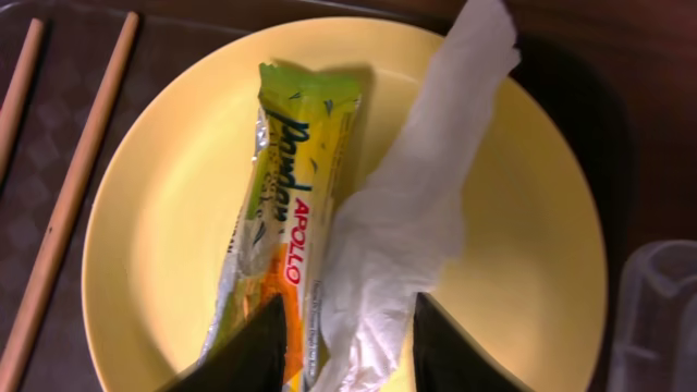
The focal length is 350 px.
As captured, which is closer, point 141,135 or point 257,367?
point 257,367

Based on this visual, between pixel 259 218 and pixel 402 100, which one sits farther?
pixel 402 100

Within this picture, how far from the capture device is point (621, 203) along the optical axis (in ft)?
0.467

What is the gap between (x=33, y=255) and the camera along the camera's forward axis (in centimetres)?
14.6

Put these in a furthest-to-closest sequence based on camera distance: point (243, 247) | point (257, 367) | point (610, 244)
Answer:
1. point (610, 244)
2. point (243, 247)
3. point (257, 367)

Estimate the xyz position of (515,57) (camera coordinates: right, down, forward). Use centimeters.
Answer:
(6.4, -5.2, 13.2)

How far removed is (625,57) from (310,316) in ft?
0.548

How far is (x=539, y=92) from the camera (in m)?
0.147

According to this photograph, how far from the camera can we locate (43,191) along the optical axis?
0.486 feet

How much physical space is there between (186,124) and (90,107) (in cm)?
5.1

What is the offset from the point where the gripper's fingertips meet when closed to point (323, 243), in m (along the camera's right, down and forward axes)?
(-0.008, -0.017, 0.036)

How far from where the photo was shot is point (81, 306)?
145 millimetres

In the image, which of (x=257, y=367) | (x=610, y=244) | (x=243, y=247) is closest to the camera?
(x=257, y=367)

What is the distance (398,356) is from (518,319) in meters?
0.049

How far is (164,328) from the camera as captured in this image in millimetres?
139

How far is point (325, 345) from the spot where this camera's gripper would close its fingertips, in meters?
0.038

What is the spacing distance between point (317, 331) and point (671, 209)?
0.149m

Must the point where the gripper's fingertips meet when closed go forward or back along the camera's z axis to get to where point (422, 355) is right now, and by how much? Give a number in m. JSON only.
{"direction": "back", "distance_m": 0.017}

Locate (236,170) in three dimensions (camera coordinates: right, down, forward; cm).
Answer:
(-4.4, -1.0, 14.4)

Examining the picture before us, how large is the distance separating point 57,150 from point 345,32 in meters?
0.131

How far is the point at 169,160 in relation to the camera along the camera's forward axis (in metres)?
0.138

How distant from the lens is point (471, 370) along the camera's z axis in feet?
0.205

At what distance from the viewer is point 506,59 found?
13.2 centimetres

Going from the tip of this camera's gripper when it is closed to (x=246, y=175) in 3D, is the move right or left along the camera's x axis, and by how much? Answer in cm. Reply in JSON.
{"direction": "left", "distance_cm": 4.0}

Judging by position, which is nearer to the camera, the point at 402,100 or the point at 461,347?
the point at 461,347

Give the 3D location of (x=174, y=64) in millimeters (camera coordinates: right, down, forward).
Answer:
(-73, -55, 150)

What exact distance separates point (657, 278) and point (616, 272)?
1.5 centimetres
